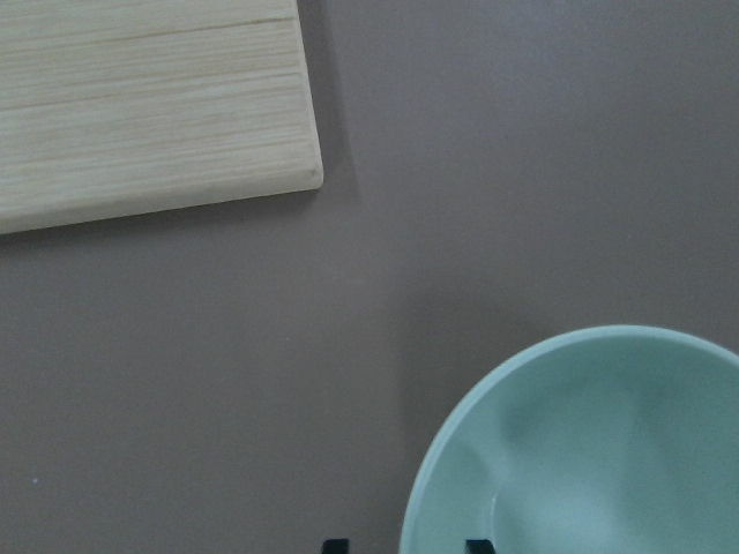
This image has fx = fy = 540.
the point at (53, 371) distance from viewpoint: 196 mm
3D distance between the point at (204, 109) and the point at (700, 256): 204 mm
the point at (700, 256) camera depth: 219 mm
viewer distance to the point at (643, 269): 216 mm
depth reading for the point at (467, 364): 206 mm
